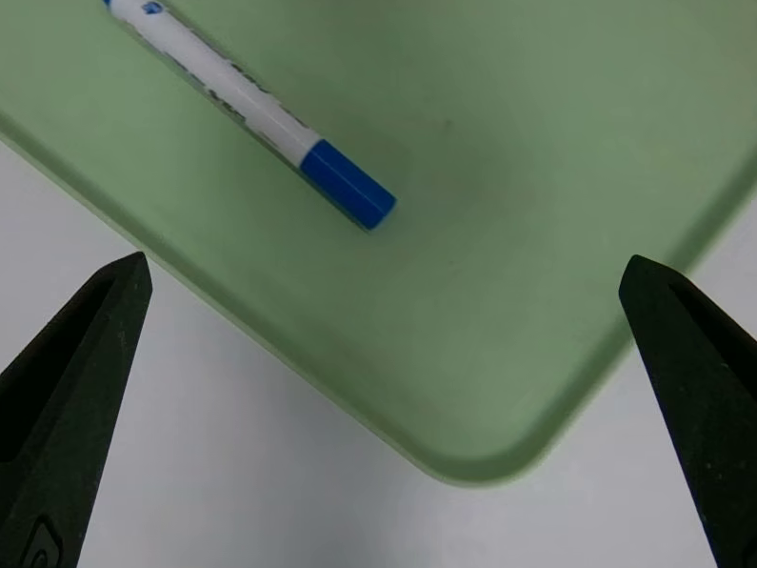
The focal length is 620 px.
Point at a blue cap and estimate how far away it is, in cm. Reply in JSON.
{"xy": [348, 186], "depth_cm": 23.9}
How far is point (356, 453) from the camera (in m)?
0.26
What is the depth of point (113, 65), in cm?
25.8
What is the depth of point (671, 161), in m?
0.24
